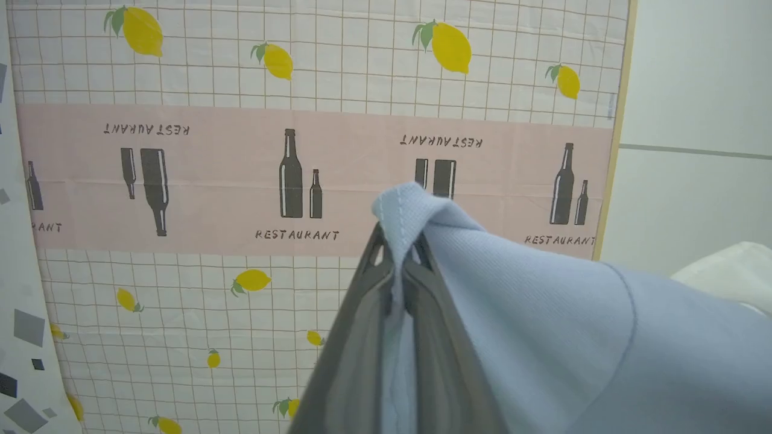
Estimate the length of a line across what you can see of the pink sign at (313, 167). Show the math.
True span ~ 27.5 cm
Opposite edges: (310, 255), (315, 112)
Apparent span = sqrt((315 - 310)**2 + (255 - 112)**2) = 143 px
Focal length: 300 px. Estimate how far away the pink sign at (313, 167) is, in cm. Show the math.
Depth = focal length * true span / apparent span = 300 * 27.5 / 143 = 57.7 cm
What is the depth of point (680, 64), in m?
0.728
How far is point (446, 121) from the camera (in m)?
0.562
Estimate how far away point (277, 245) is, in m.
0.590
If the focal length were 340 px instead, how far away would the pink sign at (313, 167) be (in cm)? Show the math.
Depth = focal length * true span / apparent span = 340 * 27.5 / 143 = 65.4 cm
